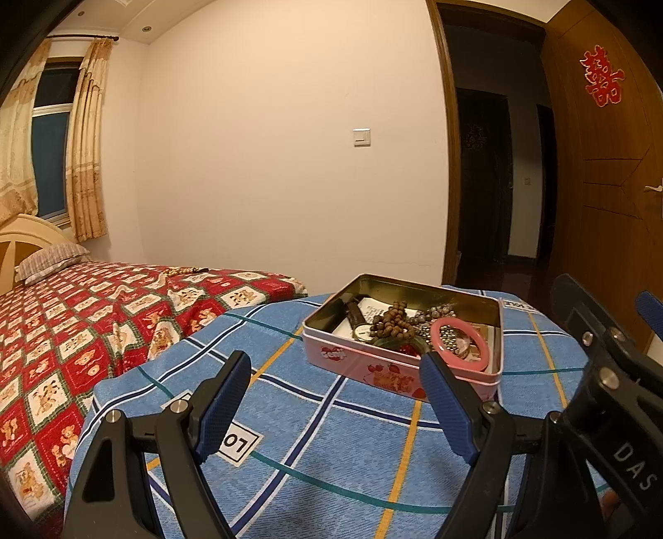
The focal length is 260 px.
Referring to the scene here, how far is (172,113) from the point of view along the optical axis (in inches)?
51.47

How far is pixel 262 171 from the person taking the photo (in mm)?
1349

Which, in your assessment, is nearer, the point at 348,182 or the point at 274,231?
the point at 348,182

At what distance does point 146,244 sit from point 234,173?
121.3 centimetres

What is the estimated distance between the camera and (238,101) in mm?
1202

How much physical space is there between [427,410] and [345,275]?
128.1 cm

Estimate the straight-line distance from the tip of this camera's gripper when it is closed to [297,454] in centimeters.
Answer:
10.2

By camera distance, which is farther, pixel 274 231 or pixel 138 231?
pixel 138 231

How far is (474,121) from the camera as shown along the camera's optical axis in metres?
2.07

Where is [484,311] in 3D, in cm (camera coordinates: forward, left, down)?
(29.5, -19.9, 3.4)

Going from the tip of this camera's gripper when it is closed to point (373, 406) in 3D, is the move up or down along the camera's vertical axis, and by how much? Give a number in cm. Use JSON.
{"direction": "down", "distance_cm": 7.3}

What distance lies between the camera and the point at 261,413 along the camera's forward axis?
0.657 ft

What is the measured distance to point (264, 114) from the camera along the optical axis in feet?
3.97

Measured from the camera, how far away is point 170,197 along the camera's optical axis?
1.59 metres

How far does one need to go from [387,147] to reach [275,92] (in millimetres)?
743

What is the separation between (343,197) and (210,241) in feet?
3.25

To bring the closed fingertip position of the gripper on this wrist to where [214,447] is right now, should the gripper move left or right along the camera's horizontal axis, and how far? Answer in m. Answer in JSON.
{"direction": "left", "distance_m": 0.038}

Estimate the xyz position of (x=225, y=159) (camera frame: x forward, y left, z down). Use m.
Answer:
(1.373, 0.692, -0.804)

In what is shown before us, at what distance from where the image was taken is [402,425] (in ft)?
0.60

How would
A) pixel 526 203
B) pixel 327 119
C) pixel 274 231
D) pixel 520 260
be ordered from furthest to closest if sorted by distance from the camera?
pixel 520 260
pixel 526 203
pixel 274 231
pixel 327 119

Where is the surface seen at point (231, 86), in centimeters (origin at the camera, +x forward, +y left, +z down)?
(116.6, 66.6, -128.4)

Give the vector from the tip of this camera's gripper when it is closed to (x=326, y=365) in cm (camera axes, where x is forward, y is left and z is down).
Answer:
(12.8, 0.8, 4.9)

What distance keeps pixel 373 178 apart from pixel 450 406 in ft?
4.26

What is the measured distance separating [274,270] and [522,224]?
9.115ft

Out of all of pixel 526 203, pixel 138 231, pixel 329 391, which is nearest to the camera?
pixel 329 391

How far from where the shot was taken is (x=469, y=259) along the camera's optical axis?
263.1cm

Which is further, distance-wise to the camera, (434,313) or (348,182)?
(348,182)
